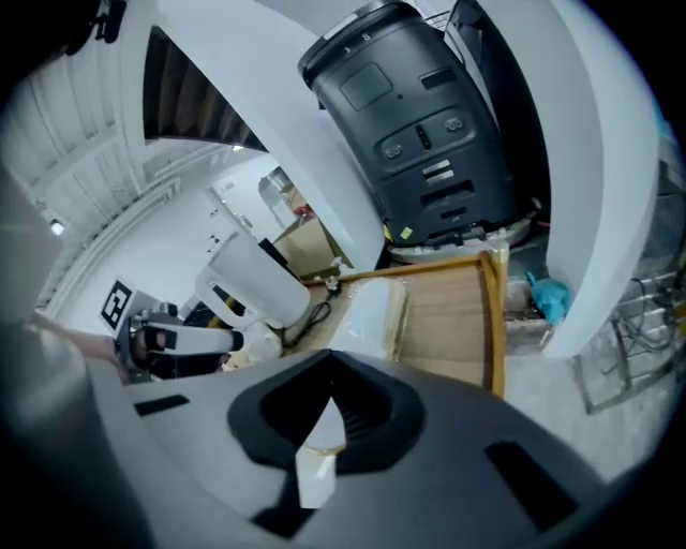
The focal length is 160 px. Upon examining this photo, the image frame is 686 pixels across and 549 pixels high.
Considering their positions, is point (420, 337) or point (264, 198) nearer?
point (420, 337)

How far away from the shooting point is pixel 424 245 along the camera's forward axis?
678 mm

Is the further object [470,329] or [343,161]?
[343,161]

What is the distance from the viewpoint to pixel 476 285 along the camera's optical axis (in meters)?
0.18

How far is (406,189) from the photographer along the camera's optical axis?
556 mm

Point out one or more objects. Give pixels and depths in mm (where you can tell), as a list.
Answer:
- black machine [418,119]
- slippers [370,312]: 244 mm

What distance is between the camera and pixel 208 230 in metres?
2.42

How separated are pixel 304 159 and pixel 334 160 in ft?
0.70

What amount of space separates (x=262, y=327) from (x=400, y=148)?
697 millimetres

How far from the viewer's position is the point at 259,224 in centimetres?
304.6

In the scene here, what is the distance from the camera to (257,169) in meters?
3.04

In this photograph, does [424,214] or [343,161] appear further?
[343,161]

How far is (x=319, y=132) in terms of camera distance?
0.66 metres

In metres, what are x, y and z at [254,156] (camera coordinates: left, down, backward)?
(1.846, -2.717, -2.996)

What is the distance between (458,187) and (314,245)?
0.68m

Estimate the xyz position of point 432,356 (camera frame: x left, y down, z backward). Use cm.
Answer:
(-11.5, 9.7, -16.4)

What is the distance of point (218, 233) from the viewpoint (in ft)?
8.33

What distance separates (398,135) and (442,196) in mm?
278
